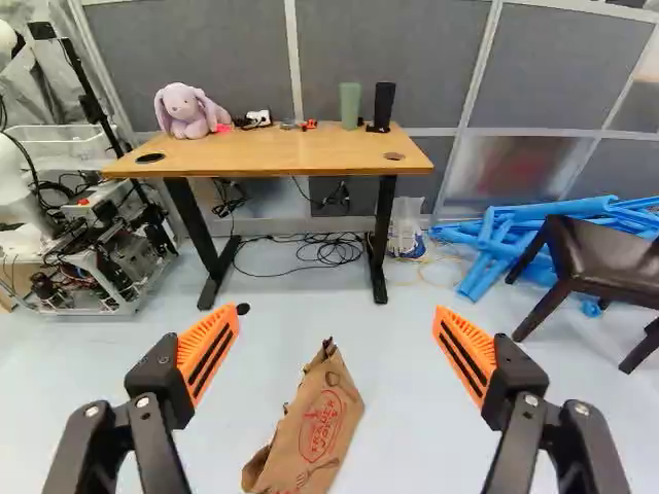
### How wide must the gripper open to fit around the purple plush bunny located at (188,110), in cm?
Just about 21.9 centimeters.

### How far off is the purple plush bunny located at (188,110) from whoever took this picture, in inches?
Maybe 36.9 inches.

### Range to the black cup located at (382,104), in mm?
I'd say 1107 millimeters.

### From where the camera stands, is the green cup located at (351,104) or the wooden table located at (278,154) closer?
Going with the wooden table.

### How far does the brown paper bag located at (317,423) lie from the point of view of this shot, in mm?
Roughly 687 millimeters.

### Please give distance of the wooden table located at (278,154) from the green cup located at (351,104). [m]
Best guess: 0.451 meters.

